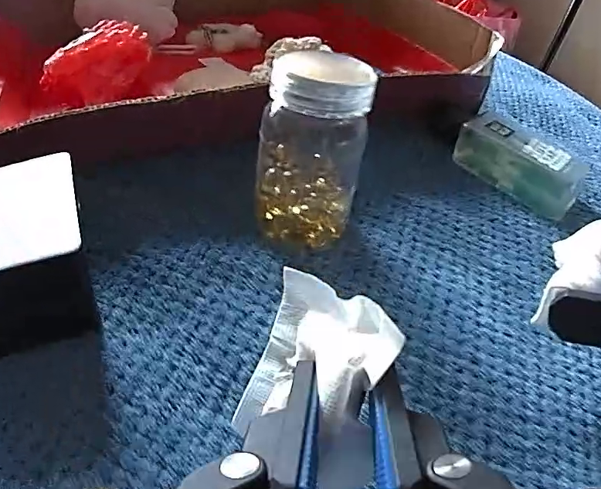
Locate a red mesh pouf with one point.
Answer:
(99, 60)

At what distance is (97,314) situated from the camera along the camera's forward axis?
0.16 metres

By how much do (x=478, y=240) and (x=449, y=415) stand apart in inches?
4.13

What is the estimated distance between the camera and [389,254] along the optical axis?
21.2 cm

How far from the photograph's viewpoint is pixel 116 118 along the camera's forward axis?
21.1 centimetres

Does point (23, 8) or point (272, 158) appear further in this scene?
point (23, 8)

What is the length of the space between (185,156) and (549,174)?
0.20 m

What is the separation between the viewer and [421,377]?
0.16 metres

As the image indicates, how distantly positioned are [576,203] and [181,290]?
0.799 ft

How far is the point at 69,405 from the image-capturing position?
139 mm

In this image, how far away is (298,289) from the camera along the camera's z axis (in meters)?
0.14

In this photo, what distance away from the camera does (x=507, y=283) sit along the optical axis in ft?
0.68

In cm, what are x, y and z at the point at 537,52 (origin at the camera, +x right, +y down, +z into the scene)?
(59.8, -50.2, 104.1)

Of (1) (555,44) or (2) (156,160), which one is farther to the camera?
(1) (555,44)

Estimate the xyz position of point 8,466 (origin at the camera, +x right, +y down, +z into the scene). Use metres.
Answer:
(-0.095, 0.069, 0.118)

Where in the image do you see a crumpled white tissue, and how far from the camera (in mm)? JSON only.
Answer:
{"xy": [334, 338], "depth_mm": 117}

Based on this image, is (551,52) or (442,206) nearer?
(442,206)

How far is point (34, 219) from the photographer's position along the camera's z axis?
0.15 metres

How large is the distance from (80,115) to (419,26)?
27.8 cm
